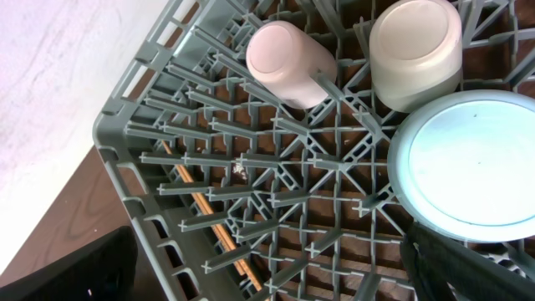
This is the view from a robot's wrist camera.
How big is the gap between the gripper tips and the white cup at (287, 55)?
Options: 562 mm | 386 mm | 266 mm | 183 mm
183 mm
The gripper needs to line up with the grey rack at (322, 179); what side-to-side move does that take?
Options: left 63 mm | right 63 mm
right 63 mm
How much farther forward along the gripper's pointing direction is the grey rack at (322, 179) than the fingertips?
Options: 357 mm | 103 mm | 191 mm | 55 mm
191 mm
